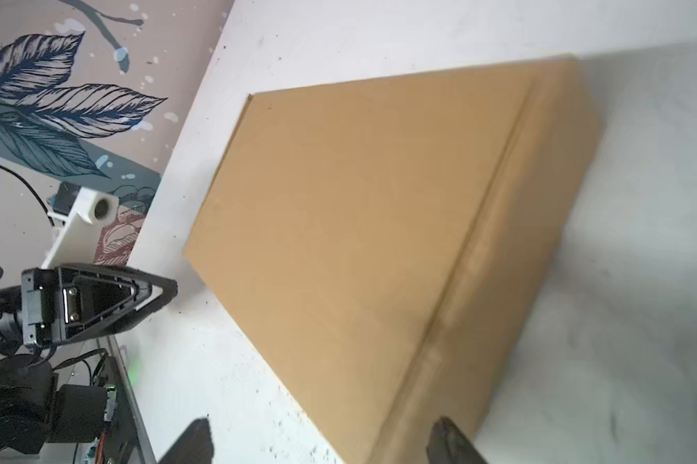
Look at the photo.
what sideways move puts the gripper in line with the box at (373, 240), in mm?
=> Right: 22 mm.
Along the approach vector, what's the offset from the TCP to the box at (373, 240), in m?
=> 0.075 m.
